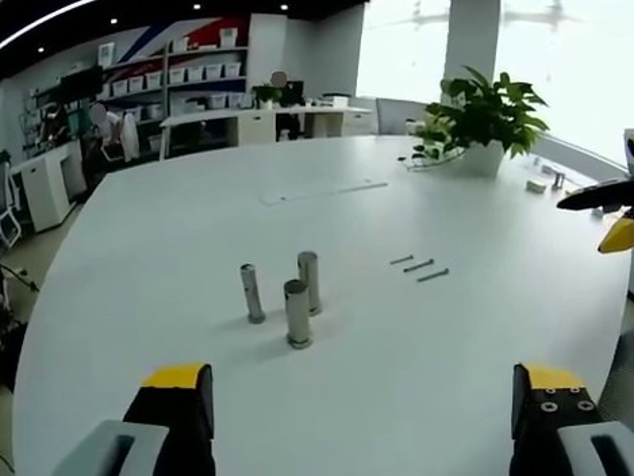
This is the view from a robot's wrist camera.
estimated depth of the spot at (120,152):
10.2 ft
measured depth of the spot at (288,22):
14.8 ft
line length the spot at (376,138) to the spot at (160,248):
3.6 ft
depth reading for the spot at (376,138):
4.1 ft
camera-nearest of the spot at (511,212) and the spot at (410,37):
The spot at (511,212)
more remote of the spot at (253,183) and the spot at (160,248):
The spot at (253,183)
